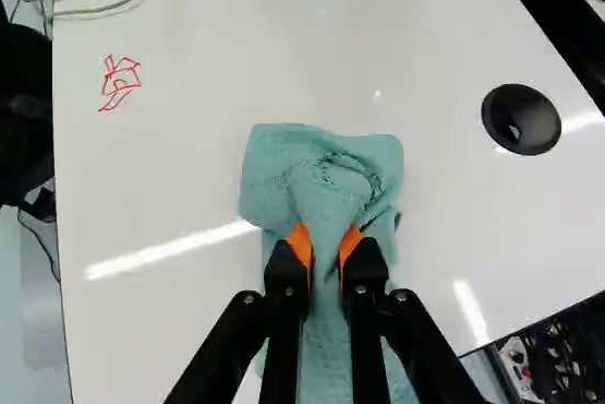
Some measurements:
(1) Measure the desk to the red line-drawn scrawl, straight line. Use mm.
Solution: I get 131 mm.
(2) Camera distance of the red line-drawn scrawl in mm?
Solution: The red line-drawn scrawl sits about 298 mm away.
(3) Which is further into the scene, the white flat-topped bench or the black disc?
Solution: It's the black disc.
(4) How much jaw opening does the black disc require in mm?
Solution: roughly 91 mm
